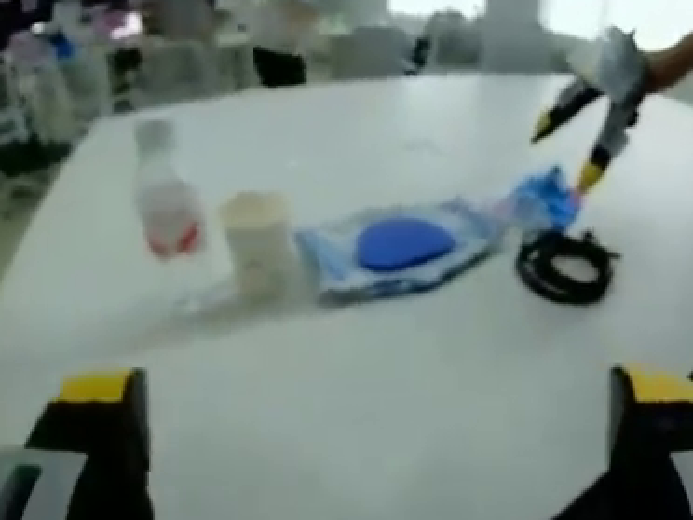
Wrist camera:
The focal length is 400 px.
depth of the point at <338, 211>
496 millimeters from the camera.
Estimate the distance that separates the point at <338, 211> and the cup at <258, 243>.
Straight line: 191 millimeters.
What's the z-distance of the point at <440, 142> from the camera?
700 millimeters or so.
